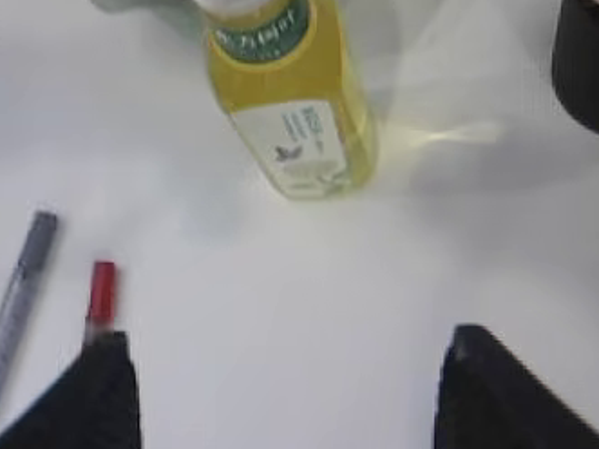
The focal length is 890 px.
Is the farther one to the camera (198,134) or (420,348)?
(198,134)

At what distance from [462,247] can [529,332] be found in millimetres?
54

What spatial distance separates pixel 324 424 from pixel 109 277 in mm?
143

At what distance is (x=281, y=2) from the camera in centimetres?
32.8

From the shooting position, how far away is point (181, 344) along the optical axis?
0.48 meters

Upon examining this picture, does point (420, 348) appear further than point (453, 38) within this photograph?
No

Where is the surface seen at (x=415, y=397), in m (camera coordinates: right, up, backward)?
(0.058, -0.086, -0.452)

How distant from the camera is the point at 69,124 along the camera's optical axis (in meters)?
0.54

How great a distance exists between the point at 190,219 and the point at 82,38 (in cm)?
14.7

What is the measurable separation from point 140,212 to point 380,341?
15.8 centimetres

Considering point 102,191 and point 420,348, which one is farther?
point 102,191

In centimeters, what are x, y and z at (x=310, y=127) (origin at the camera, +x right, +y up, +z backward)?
(0.5, 4.4, -39.7)

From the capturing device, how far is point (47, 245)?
0.51 meters

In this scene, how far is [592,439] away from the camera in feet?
0.30

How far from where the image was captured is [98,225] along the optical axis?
517mm

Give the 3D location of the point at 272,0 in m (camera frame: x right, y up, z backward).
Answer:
(-0.010, 0.083, -0.323)

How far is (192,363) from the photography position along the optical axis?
18.94 inches

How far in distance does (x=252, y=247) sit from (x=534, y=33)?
198mm

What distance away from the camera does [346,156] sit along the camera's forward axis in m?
0.44

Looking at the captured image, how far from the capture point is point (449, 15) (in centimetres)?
50.8

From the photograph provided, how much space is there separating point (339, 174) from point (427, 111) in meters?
0.07
